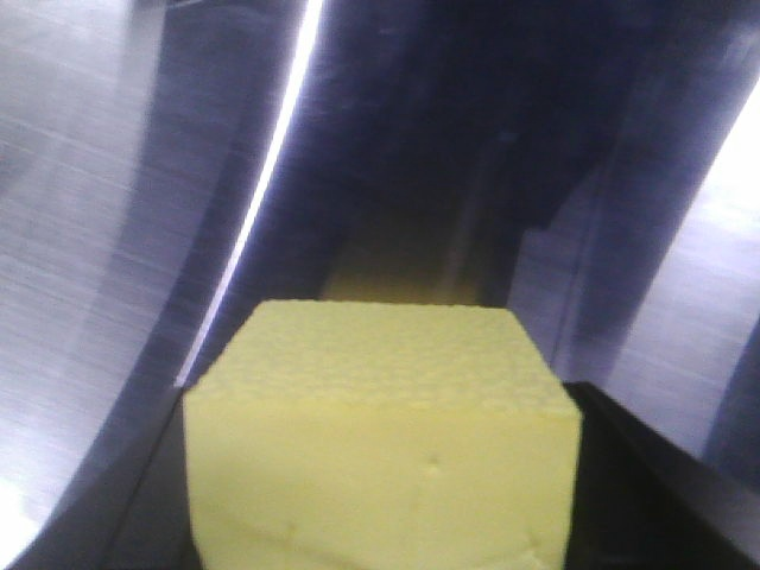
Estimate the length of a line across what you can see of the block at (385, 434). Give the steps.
Real size: about 4.7 cm
Opposite edges: (184, 434), (580, 434)
Size in the image = 580 - 184 = 396 px
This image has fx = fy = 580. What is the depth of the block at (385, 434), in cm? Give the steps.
Distance from the camera = focal length * real size / size in the image = 580 * 4.7 / 396 = 6.9 cm
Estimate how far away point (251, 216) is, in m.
0.157
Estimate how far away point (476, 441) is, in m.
0.068
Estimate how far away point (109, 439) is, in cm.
17.1
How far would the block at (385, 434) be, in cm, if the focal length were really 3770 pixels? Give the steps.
Distance from the camera = focal length * real size / size in the image = 3770 * 4.7 / 396 = 44.7 cm
